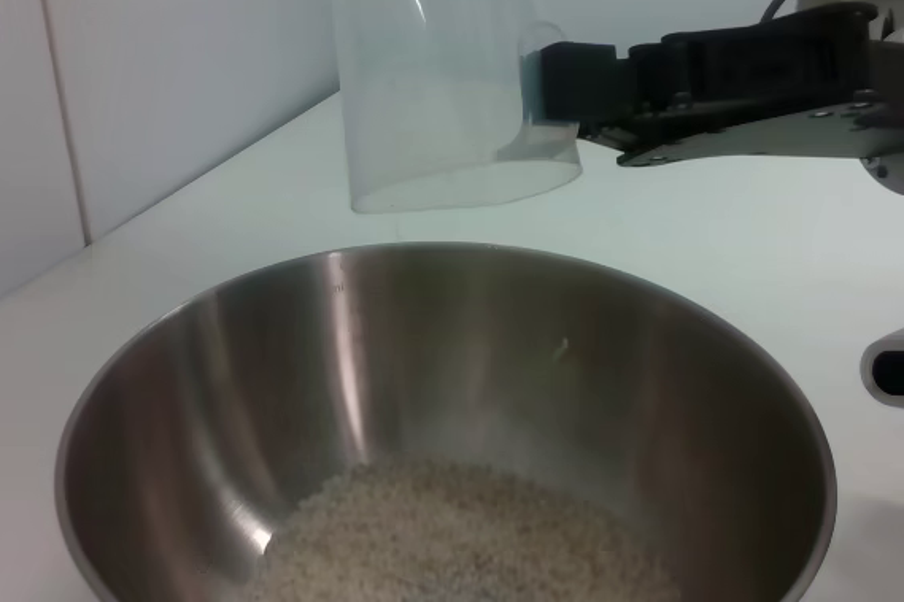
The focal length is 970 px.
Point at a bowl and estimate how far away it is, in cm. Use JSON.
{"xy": [364, 366], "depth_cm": 39.6}
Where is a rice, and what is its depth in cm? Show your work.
Position in the image: (467, 539)
Edges: (282, 532), (629, 532)
Size in pixels = 629 - 282 = 347 px
Actual size ~ 12.7 cm
Distance = focal length * actual size / size in pixels = 970 * 12.7 / 347 = 35.5 cm
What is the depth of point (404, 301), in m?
0.399
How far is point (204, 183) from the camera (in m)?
0.682
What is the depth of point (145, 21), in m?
0.618
